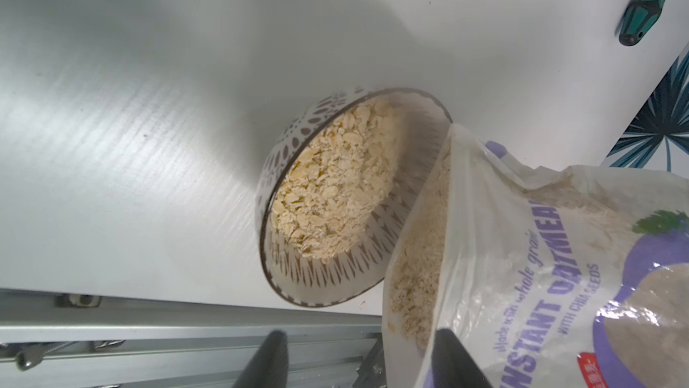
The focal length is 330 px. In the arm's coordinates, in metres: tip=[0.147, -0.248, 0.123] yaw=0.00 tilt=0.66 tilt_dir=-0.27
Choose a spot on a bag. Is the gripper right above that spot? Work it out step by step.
Bag: pixel (579, 269)
Spot straight below the gripper: (227, 151)
Gap right in the picture ≈ 0.087 m
Gap up in the picture ≈ -0.012 m
Picture right, in the arm's axes = (cos(yaw), sin(yaw)) = (cos(0.00), sin(0.00)) = (1.000, 0.000)
Picture up, in the arm's axes = (-sin(yaw), cos(yaw)) = (0.000, 1.000)
Move = gap right * picture right + gap up * picture up = 0.087 * (1.000, 0.000) + (-0.012) * (0.000, 1.000) = (0.087, -0.012) m
New position = tip + move = (0.147, -0.248) + (0.087, -0.012) = (0.234, -0.260) m
Length of the move = sqrt(0.087^2 + (-0.012)^2) = 0.088 m
Lined up (within 0.02 m)? 0.088 >= 0.02, so no
